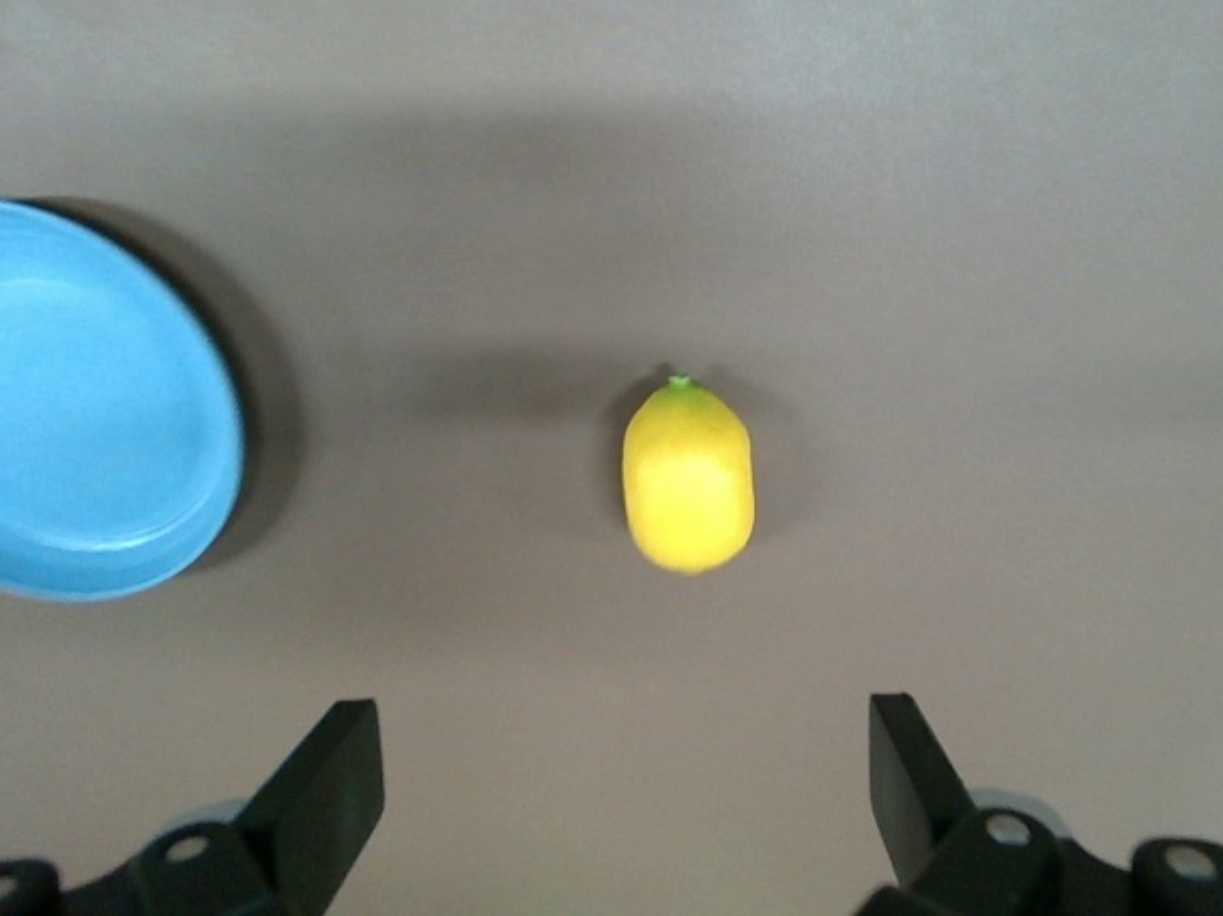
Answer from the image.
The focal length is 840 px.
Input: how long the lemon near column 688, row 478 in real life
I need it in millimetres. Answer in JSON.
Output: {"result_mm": 88}
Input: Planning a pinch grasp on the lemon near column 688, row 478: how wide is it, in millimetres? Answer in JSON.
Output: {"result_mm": 57}
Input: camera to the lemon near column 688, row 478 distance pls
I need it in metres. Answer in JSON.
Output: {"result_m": 0.35}
